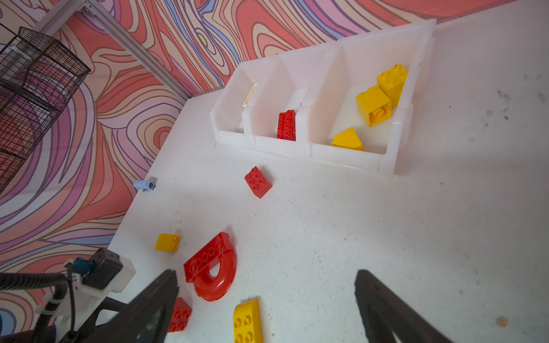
to reach the yellow brick @ (246, 320) do the jaws go right?
a) Yes
b) No
b
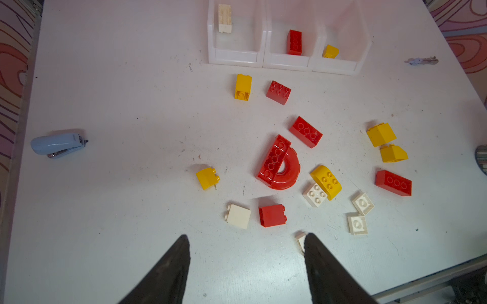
to reach the red cube @ (389, 182) do the jaws go right?
a) Yes
b) No
a
